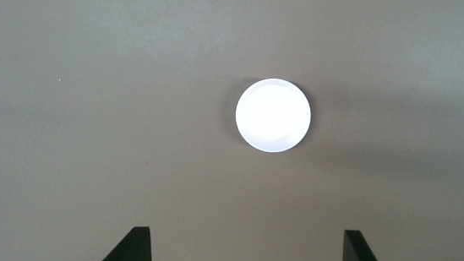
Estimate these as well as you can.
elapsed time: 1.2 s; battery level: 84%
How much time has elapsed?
1.2 s
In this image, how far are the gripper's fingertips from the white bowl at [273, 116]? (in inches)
about 16.0in
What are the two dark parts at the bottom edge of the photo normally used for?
gripping objects
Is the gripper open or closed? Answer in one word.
open
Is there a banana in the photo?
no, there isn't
